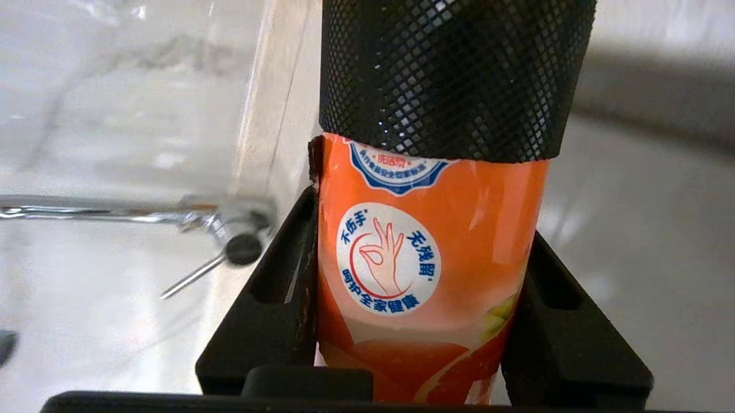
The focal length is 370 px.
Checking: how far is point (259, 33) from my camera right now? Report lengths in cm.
roughly 43.9 centimetres
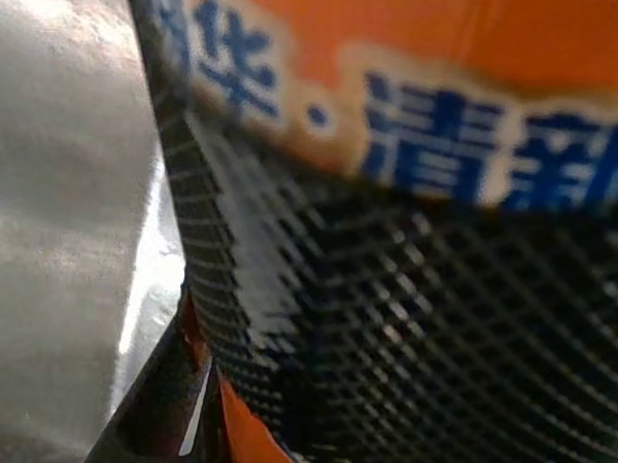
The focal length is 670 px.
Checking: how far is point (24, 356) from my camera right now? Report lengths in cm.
roughly 45.7 centimetres
